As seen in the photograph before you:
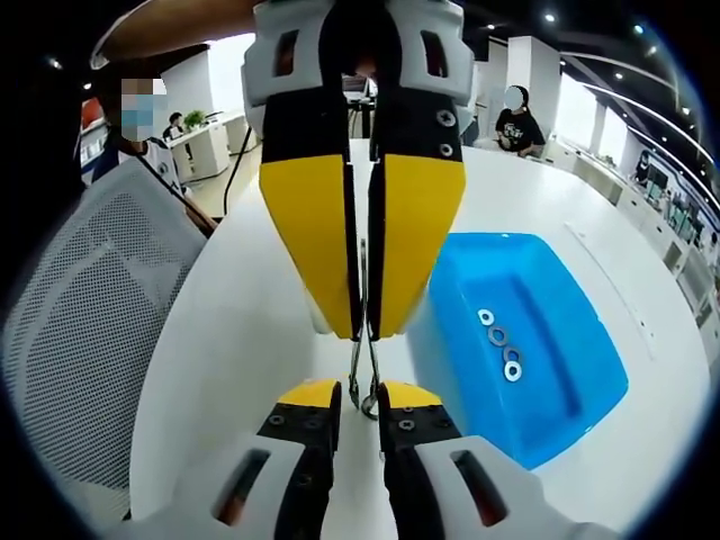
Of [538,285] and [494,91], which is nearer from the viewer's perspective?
[538,285]

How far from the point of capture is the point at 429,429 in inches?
2.49

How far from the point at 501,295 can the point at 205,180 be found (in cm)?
353.0

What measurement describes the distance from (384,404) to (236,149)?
4.30 metres

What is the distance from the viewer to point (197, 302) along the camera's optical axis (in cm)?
18.9

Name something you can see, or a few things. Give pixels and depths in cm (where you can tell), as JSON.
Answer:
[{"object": "blue container", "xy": [563, 377]}, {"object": "table", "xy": [260, 339], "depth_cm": 16.6}]

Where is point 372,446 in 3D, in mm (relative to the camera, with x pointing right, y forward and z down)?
(6, 114, 101)

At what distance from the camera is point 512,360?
146 millimetres

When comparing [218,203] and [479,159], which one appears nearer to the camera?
[479,159]

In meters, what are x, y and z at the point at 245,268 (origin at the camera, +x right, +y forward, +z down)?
(-0.120, 0.223, -0.006)

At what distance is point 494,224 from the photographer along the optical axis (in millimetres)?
287

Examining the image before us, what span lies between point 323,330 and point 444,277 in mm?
119

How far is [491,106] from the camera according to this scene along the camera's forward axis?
1382 mm

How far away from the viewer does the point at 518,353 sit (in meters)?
0.15

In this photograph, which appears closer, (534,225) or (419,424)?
(419,424)

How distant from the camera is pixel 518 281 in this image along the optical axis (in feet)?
0.66

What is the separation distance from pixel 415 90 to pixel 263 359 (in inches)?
6.92

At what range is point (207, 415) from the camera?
0.12 m
